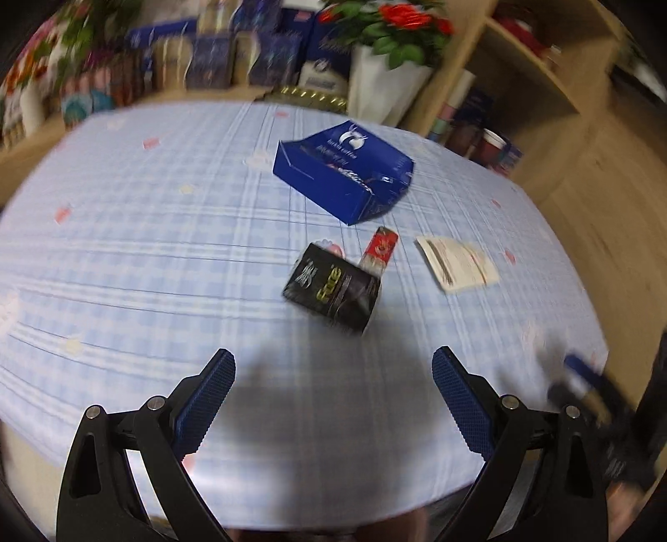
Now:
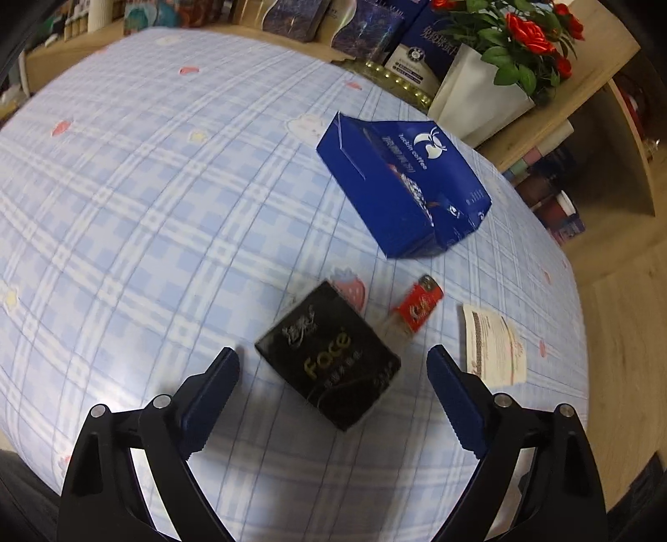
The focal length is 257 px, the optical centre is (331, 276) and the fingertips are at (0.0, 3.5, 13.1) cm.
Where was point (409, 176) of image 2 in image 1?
[345, 167]
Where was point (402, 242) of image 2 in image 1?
[353, 211]
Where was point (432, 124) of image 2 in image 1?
[350, 123]
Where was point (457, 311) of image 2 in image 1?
[415, 245]
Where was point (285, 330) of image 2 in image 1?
[298, 278]
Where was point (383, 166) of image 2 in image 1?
[323, 167]
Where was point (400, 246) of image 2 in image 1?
[353, 214]
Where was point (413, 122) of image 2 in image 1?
[335, 127]
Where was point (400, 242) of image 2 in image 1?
[352, 212]
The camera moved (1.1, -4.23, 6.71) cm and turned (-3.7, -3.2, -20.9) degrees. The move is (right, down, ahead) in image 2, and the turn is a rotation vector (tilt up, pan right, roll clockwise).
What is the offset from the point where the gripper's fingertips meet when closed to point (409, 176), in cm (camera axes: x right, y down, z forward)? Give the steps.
In image 1: (345, 167)
Lens distortion: too large to triangulate
Depth ≈ 21.4 cm
Right of the camera ≈ 7.1 cm
Down from the camera ≈ -9.1 cm
Offset = (right, down, depth) - fingertips = (7.1, -9.1, 21.4) - (0.0, 3.5, 13.1) = (7.1, -12.6, 8.3) cm
Between the fingers? no
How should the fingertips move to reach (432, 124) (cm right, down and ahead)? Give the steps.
In image 1: (350, 123)
Lens distortion: too large to triangulate
Depth ≈ 23.1 cm
Right of the camera ≈ 11.2 cm
Down from the camera ≈ -16.8 cm
Offset = (right, down, depth) - fingertips = (11.2, -16.8, 23.1) - (0.0, 3.5, 13.1) = (11.2, -20.3, 10.0) cm
Between the fingers? no
